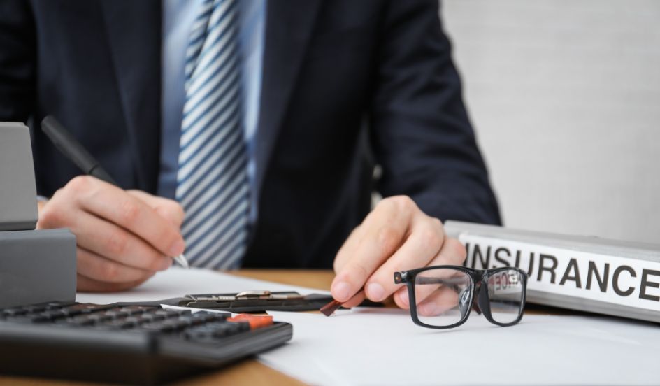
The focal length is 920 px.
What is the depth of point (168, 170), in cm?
96.7
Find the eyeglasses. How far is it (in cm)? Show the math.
Pixel: (464, 295)
Endpoints: (394, 281), (524, 295)
Size in the image = √((524 − 394)² + (295 − 281)²) = 131 px
True size ≈ 9.1 cm
Distance = focal length × true size ÷ size in the image = 920 × 9.1 ÷ 131 = 63.9 cm
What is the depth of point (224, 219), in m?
0.981
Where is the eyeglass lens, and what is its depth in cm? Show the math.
Pixel: (442, 296)
Endpoints: (423, 322), (461, 270)
Size in the image = √((461 − 423)² + (322 − 270)²) = 64 px
True size ≈ 4.5 cm
Distance = focal length × true size ÷ size in the image = 920 × 4.5 ÷ 64 = 64.7 cm
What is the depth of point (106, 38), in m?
0.932
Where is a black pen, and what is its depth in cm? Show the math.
Pixel: (82, 157)
Endpoints: (44, 118), (188, 265)
Size in the image = √((188 − 44)² + (265 − 118)²) = 206 px
True size ≈ 16.7 cm
Distance = focal length × true size ÷ size in the image = 920 × 16.7 ÷ 206 = 74.6 cm
